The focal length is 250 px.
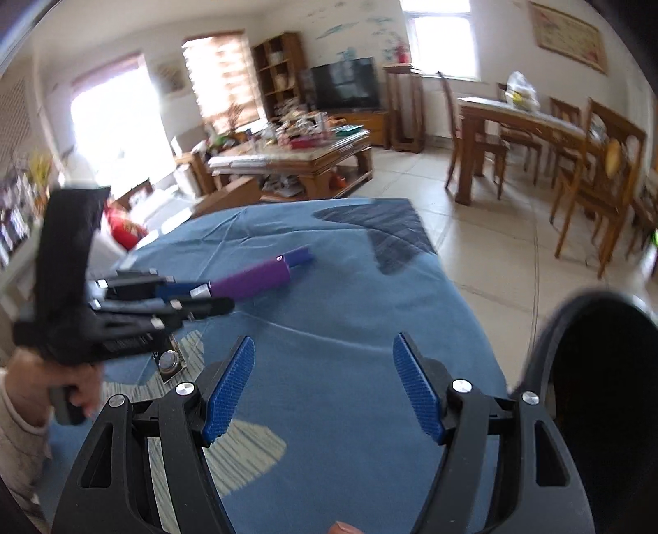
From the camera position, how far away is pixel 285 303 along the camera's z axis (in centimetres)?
21.0

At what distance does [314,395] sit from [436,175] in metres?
2.376

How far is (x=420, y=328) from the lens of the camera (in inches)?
6.50

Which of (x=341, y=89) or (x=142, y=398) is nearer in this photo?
(x=142, y=398)

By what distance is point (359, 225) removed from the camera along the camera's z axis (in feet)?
0.883

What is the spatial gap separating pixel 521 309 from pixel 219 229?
1231 millimetres

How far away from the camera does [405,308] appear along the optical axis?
0.180 metres

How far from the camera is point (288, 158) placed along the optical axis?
5.265ft

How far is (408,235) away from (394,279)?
0.064 meters

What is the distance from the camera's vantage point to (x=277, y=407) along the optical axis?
14.6 centimetres

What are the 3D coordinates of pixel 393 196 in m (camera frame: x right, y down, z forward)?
(0.541, -0.611, 1.826)

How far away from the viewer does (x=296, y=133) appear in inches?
76.45

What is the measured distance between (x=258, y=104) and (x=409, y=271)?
4590 mm

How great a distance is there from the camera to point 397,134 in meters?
2.647

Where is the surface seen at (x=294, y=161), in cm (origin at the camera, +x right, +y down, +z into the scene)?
(-19.3, -77.8, 158.4)

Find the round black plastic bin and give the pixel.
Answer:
(596, 370)

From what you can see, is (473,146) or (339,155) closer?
(473,146)

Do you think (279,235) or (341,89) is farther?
(341,89)
